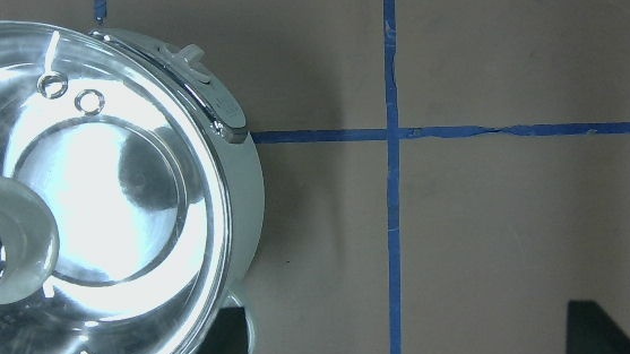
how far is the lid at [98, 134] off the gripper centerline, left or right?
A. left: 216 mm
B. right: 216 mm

A

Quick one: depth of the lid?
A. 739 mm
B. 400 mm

B

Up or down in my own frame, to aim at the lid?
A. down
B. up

B

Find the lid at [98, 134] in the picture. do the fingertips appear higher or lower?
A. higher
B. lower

B

